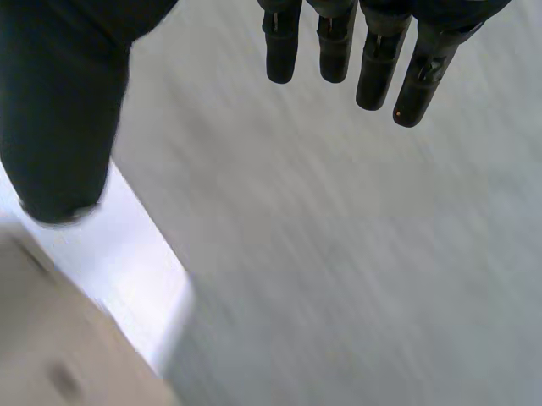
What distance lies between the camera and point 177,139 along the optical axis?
0.555 m

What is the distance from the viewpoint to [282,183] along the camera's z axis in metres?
0.571

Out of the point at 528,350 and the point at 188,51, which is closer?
the point at 188,51

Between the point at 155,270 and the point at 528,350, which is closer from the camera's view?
the point at 155,270

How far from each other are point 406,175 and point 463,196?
108 millimetres

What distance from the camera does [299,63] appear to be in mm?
504

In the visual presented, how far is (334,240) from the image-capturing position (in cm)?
60.3

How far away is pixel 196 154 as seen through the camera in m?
0.562

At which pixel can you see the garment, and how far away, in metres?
[58,356], 0.274 metres

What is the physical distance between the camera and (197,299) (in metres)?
0.665

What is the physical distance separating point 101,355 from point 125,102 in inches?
15.19

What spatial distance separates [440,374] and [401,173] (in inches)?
18.09

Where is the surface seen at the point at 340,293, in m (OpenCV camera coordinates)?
(0.139, 0.179, 0.642)

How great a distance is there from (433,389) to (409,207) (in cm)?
43.5

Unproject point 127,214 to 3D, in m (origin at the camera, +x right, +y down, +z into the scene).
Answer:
(-0.229, 0.023, 0.542)

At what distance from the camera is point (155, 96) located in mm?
532

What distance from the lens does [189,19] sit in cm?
49.0
